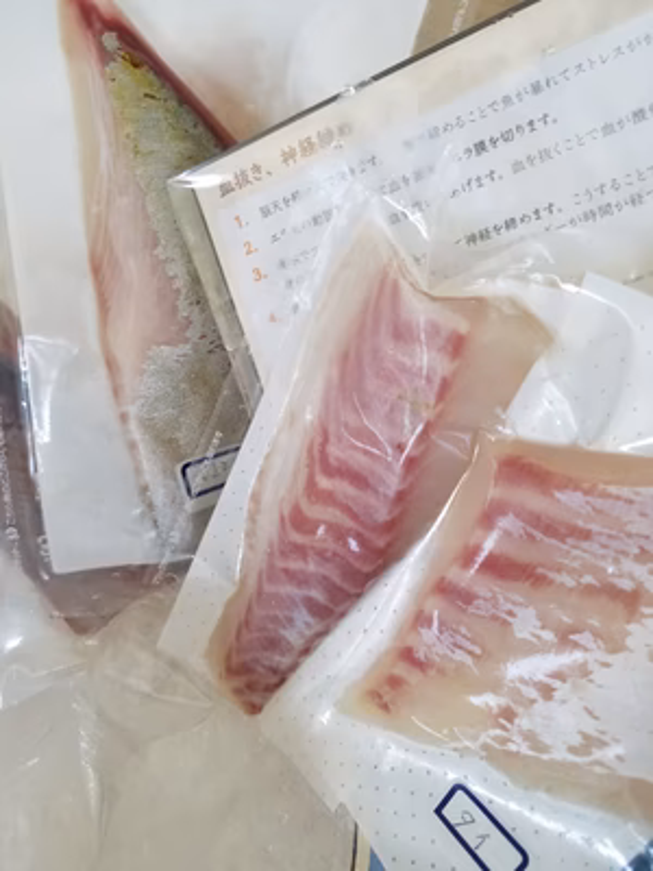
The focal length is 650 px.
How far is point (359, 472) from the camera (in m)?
0.202
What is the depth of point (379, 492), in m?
0.202
